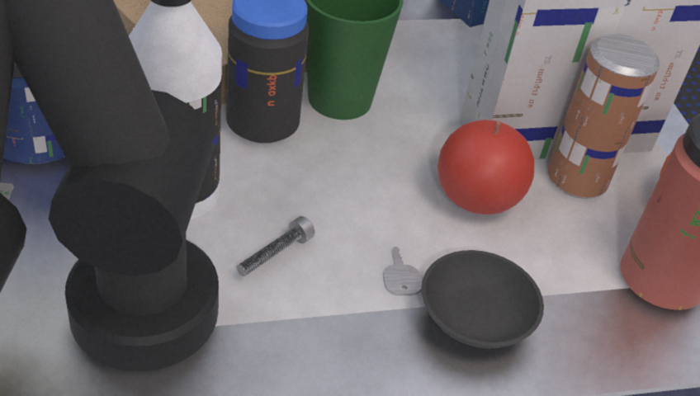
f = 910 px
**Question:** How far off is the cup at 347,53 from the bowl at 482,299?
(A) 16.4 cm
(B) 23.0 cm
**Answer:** (B) 23.0 cm

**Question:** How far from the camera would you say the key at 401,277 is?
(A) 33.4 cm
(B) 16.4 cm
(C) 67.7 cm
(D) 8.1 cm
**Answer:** (C) 67.7 cm

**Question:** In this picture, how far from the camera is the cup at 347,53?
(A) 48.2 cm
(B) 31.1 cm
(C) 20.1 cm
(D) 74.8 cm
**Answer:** (D) 74.8 cm

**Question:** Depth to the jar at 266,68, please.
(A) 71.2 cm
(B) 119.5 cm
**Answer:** (A) 71.2 cm

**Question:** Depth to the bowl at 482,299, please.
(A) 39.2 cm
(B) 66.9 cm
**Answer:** (B) 66.9 cm

